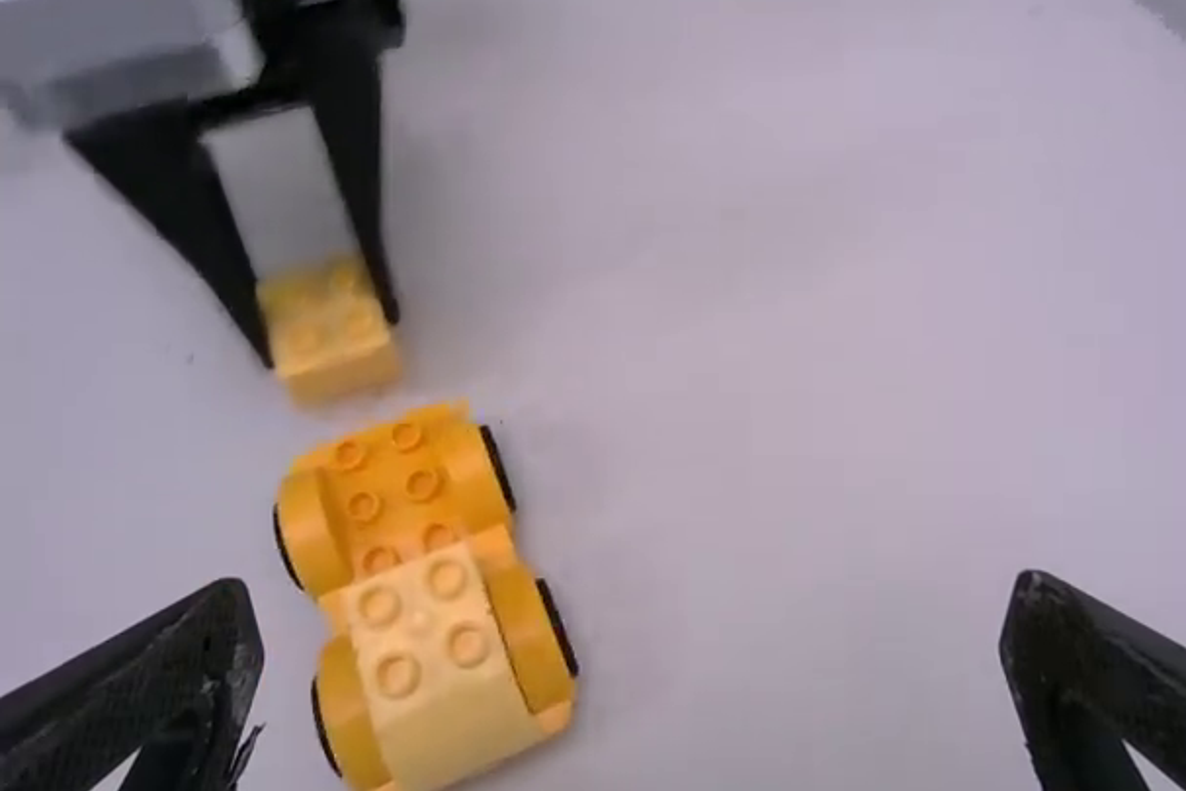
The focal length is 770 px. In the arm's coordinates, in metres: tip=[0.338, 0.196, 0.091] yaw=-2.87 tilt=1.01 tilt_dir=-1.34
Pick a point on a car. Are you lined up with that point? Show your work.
Car: at (421, 594)
Where the gripper would land if lowered vertically: (612, 721)
Offset right in the image ≈ -0.045 m
Offset up in the image ≈ 0.023 m
Image right, in the arm's axes = (cos(yaw), sin(yaw)) = (cos(-2.87), sin(-2.87)) = (-0.963, -0.268)
Image up, in the arm's axes = (-sin(yaw), cos(yaw)) = (0.268, -0.963)
Move = offset right × image right + offset up × image up = -0.045 × (-0.963, -0.268) + 0.023 × (0.268, -0.963) = (0.049, -0.010) m
Goal = tip + move = (0.338, 0.196) + (0.049, -0.010) = (0.387, 0.186) m
Length of the move = √(0.049² + (-0.010)²) = 0.050 m
Lined up (within 0.02 m)? 0.050 ≥ 0.02, so no
